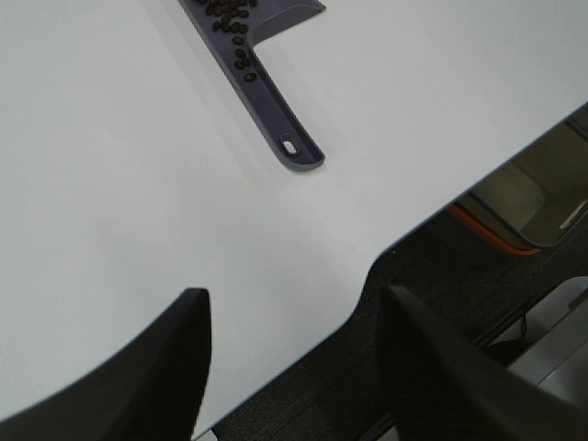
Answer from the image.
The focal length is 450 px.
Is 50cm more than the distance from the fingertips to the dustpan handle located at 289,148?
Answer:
yes
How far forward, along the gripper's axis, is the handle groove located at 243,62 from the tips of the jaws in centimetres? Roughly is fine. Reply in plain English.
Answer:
That'd be 33cm.
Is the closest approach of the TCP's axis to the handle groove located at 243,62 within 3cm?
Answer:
no
